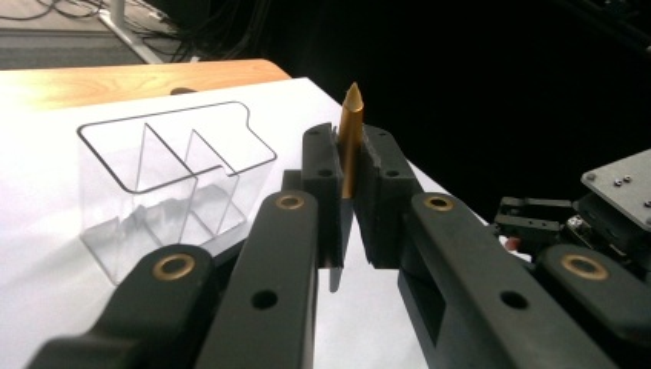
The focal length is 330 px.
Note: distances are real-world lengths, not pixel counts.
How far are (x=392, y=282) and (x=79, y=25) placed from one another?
6.212ft

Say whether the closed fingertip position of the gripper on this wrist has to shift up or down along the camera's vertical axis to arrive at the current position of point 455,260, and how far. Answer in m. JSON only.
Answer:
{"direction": "down", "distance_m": 0.018}

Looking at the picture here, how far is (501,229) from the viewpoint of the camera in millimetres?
291

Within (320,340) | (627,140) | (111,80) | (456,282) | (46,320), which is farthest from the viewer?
(627,140)

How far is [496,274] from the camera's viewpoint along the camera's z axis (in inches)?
2.21

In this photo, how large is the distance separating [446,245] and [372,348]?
10.44 inches

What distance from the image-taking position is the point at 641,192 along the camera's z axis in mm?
222

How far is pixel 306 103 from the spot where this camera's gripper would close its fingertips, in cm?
47.8

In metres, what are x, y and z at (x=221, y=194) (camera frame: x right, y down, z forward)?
(-0.078, 0.007, 0.249)

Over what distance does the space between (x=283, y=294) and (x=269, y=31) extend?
155.3 cm

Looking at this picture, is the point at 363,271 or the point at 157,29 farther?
the point at 157,29

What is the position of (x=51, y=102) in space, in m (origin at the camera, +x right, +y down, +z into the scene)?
(-0.295, -0.088, 0.355)

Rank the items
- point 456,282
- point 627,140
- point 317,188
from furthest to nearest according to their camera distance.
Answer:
point 627,140, point 317,188, point 456,282

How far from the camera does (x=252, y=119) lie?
462 millimetres

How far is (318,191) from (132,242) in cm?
17.4

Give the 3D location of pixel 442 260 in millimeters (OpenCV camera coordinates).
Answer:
(22, 14, 62)

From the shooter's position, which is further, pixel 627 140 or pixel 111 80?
pixel 627 140

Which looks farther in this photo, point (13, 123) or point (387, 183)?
point (13, 123)

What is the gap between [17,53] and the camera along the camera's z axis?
1.238 meters

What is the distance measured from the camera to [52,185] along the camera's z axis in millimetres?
268

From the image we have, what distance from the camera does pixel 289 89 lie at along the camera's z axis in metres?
0.574

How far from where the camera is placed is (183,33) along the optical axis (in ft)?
5.923

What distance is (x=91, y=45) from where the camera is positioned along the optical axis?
1.475 m

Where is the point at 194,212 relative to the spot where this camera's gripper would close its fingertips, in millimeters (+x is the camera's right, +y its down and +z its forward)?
(-99, 25, 130)

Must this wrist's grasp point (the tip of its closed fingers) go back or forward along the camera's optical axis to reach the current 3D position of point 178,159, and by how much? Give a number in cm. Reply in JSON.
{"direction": "forward", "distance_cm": 10.8}

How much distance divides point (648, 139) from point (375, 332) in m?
1.146

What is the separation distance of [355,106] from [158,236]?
0.184 metres
